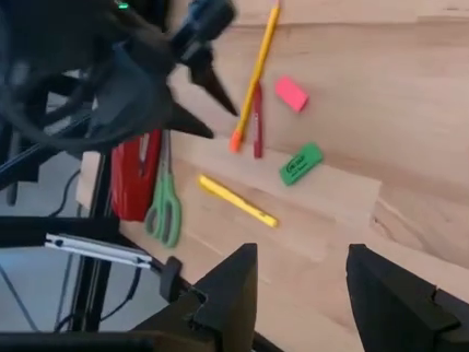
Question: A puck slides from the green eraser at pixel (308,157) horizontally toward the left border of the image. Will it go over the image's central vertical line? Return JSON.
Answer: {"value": "yes"}

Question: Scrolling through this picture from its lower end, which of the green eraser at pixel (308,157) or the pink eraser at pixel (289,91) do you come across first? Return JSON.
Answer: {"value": "the green eraser"}

